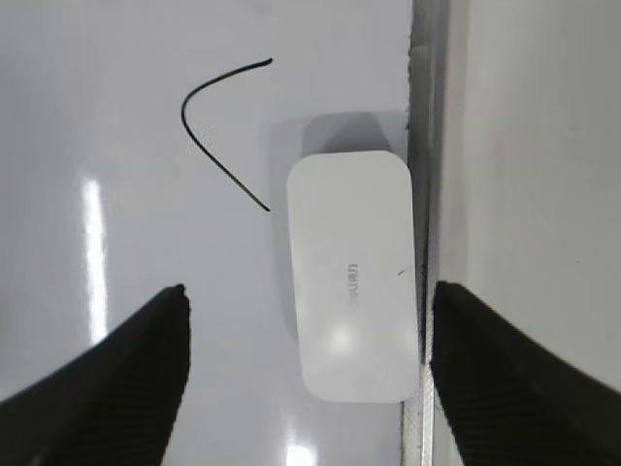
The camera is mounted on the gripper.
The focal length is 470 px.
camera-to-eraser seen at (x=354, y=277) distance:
25.3 centimetres
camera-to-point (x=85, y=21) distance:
26.9 centimetres
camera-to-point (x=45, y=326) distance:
30.8 centimetres
